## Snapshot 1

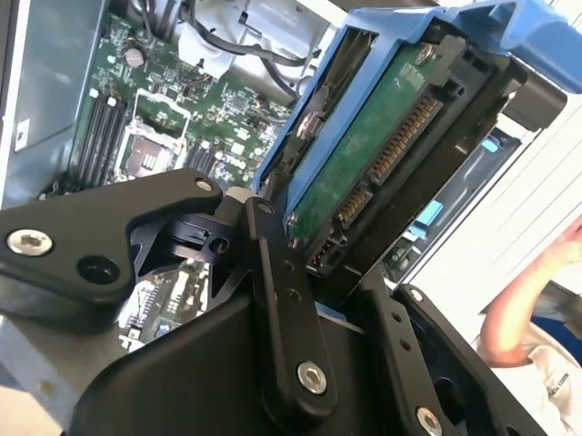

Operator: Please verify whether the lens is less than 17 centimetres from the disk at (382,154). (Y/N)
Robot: Y
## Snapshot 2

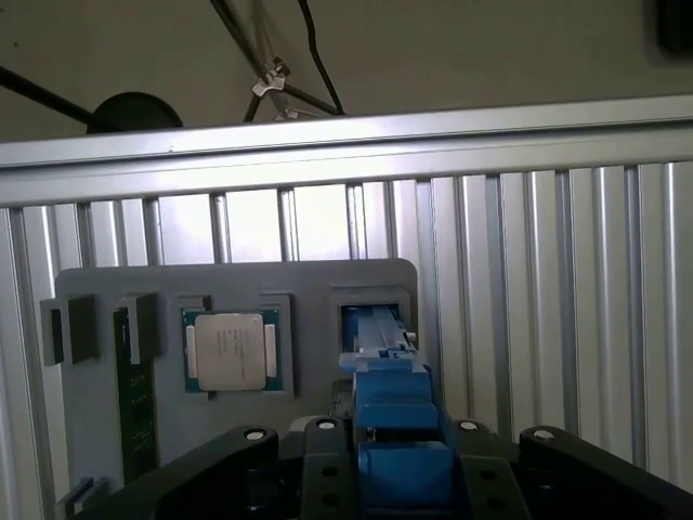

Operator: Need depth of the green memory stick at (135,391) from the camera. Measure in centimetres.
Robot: 22.8 centimetres
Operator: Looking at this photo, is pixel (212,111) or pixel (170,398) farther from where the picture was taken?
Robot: pixel (212,111)
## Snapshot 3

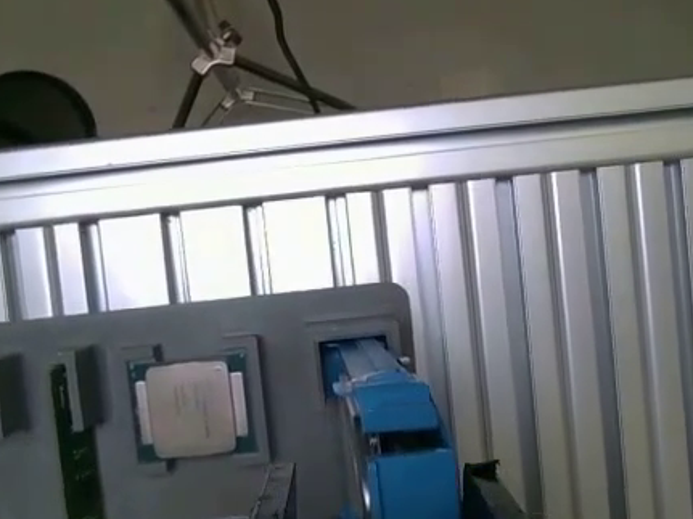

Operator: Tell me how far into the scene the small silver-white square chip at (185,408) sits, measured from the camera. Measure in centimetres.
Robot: 27.5 centimetres
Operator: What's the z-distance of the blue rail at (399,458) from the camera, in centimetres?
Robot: 13.8 centimetres
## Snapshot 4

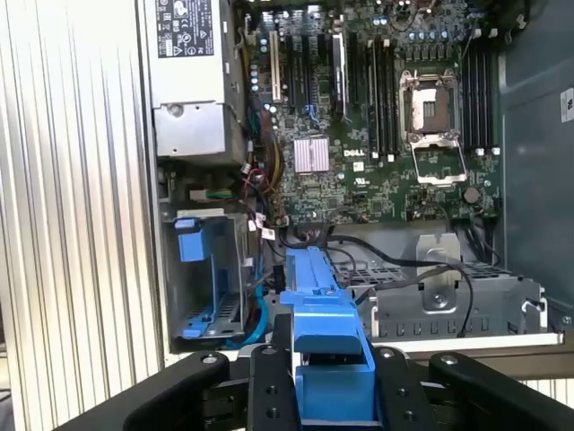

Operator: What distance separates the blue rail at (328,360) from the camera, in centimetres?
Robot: 10.0 centimetres
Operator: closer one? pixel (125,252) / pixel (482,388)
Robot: pixel (482,388)
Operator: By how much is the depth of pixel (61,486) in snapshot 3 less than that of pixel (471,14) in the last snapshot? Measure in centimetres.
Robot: 18.1 centimetres
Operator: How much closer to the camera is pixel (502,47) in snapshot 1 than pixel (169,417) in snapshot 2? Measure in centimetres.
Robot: 17.4 centimetres
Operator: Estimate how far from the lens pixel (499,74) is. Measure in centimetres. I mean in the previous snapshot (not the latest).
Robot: 112.8 centimetres
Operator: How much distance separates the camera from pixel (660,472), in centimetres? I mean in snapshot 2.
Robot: 25.1 centimetres
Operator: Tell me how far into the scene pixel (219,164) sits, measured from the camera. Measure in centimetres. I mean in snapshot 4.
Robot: 41.3 centimetres
